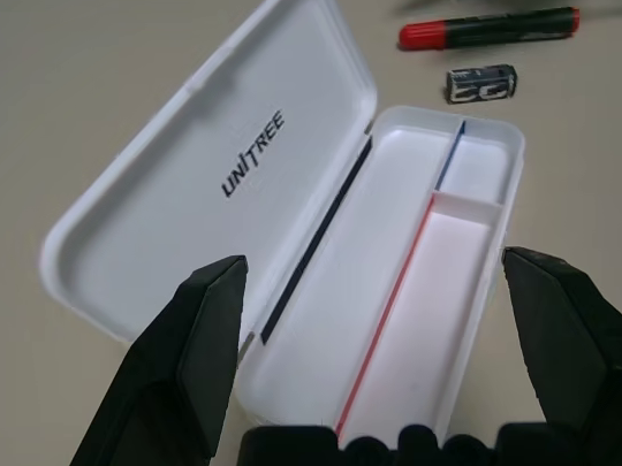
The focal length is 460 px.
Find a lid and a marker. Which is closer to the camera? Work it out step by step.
Lid: at (236, 169), depth ≈ 19.7 cm
Marker: at (559, 22), depth ≈ 31.5 cm
Comparison: 19.7 < 31.5
Closer to the camera: lid
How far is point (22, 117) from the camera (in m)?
0.33
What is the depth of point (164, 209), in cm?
17.0
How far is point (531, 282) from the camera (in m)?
0.10
